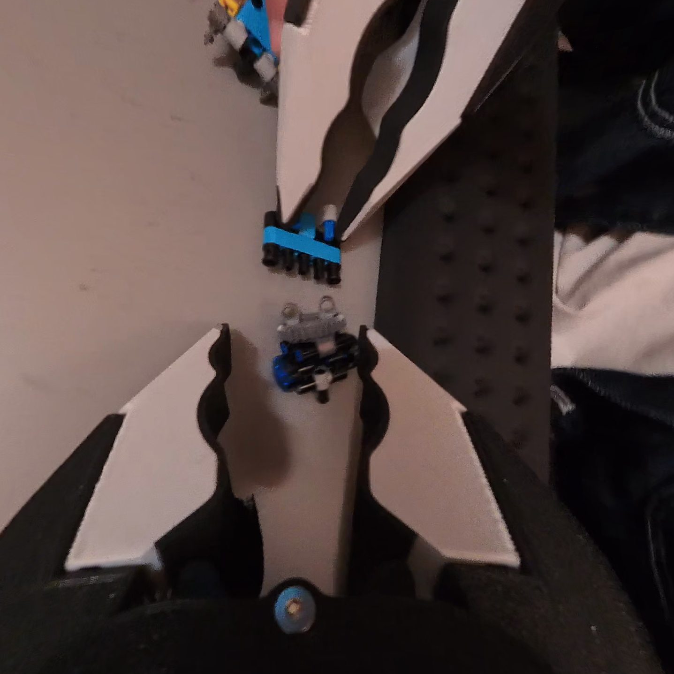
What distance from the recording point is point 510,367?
0.200 meters

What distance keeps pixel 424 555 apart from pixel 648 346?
25.3cm

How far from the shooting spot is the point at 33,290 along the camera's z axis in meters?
0.128

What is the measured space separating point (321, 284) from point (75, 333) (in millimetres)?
107

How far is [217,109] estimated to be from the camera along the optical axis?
0.175m

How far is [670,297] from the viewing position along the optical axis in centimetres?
25.3

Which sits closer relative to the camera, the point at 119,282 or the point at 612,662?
the point at 612,662

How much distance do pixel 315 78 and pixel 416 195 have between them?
0.087 metres

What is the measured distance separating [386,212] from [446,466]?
16.0cm

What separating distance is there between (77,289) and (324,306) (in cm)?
9.8

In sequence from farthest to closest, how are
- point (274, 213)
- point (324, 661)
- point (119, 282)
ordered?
point (274, 213), point (119, 282), point (324, 661)

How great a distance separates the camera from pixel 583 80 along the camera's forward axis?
282 mm

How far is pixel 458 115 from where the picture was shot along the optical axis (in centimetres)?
15.4

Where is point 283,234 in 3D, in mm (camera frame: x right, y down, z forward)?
(-24, -44, 165)

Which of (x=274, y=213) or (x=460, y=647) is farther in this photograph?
(x=274, y=213)

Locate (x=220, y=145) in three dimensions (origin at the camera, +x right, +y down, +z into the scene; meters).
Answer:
(-0.054, -0.086, 0.173)

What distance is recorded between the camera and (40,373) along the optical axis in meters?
0.124

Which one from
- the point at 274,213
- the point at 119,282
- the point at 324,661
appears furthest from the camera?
the point at 274,213

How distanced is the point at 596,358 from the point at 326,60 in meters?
0.249

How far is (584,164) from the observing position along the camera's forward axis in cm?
24.9

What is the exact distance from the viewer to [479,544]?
0.064m

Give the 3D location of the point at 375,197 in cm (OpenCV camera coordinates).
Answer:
(1.4, -5.7, 16.3)

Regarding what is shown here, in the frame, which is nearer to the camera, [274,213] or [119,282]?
[119,282]
